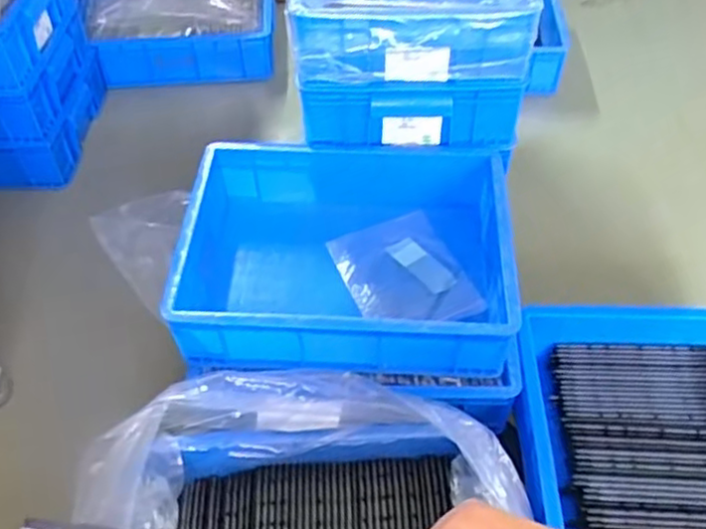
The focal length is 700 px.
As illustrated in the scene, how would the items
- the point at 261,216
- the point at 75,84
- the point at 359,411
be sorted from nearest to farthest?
the point at 359,411 < the point at 261,216 < the point at 75,84

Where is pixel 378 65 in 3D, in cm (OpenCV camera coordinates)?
(3.3, -26.0, 91.8)

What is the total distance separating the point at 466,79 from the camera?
37.13 inches

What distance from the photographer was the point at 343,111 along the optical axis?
0.967 m

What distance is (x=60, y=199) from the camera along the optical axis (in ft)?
4.061

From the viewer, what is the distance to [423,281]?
3.129 feet

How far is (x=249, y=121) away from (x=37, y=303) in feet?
1.851

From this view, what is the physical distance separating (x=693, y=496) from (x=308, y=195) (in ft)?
2.083

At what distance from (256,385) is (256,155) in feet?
1.166

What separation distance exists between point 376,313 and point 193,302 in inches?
9.35

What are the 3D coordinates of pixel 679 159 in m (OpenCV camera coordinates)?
(0.640, -0.205, 1.379)

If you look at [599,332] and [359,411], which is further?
[599,332]

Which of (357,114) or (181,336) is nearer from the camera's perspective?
(181,336)

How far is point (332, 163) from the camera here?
3.357ft

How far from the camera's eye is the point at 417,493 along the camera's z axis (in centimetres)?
80.9

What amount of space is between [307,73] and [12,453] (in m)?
0.648

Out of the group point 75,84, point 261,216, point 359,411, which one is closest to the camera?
point 359,411

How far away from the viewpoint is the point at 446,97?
0.957 m

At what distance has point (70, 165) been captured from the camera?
1.286 meters

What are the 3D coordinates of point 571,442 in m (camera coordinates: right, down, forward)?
(0.276, 0.225, 0.889)

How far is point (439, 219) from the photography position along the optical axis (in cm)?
105.2

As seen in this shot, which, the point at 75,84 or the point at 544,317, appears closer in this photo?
the point at 544,317

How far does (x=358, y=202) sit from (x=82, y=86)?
62.6 cm
